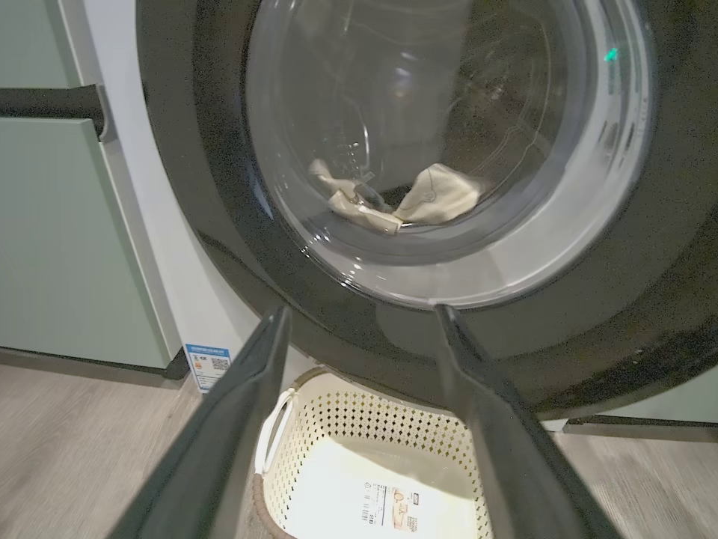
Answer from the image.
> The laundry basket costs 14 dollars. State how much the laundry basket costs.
The laundry basket costs 14 dollars.
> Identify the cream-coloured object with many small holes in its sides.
It is a laundry basket.
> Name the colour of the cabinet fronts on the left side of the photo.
Pale green
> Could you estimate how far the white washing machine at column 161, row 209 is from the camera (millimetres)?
406 millimeters.
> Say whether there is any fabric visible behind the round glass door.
Yes, there is
